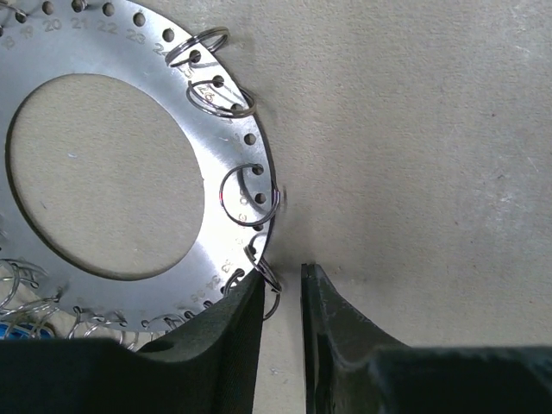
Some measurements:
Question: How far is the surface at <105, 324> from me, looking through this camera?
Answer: About 18.4 centimeters.

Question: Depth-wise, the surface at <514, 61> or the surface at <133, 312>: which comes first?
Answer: The surface at <514, 61>.

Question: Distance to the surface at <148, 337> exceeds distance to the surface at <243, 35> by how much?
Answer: About 5.3 centimeters.

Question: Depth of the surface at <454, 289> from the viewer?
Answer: About 14.2 centimeters.

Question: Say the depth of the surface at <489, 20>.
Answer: About 11.1 centimeters.

